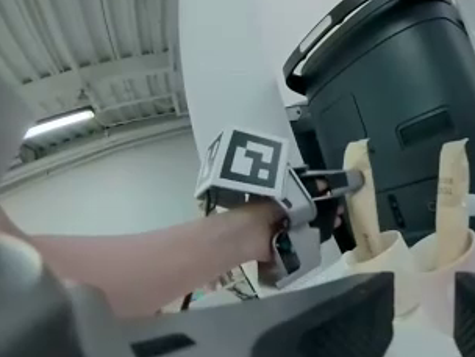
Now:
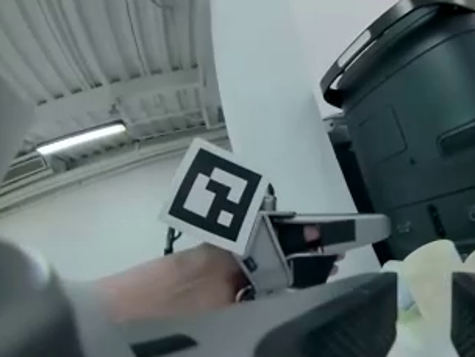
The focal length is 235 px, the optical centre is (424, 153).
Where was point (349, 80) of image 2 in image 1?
[311, 66]
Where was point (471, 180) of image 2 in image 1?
[427, 171]
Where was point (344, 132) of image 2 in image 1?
[309, 120]
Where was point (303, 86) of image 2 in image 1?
[267, 73]
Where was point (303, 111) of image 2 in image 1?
[266, 98]
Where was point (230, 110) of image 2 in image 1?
[190, 95]
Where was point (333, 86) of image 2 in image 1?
[296, 72]
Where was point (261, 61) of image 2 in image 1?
[224, 46]
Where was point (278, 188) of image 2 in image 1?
hidden
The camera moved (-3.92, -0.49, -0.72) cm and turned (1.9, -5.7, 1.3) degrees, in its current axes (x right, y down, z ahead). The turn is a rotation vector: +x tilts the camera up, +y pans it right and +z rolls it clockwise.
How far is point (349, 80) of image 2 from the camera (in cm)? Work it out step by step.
In image 1: (311, 66)
Lens distortion: too large to triangulate
Depth by eye: about 61.8 cm
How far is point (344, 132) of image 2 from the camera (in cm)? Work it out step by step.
In image 1: (309, 120)
Lens distortion: too large to triangulate
Depth by eye: about 100.9 cm
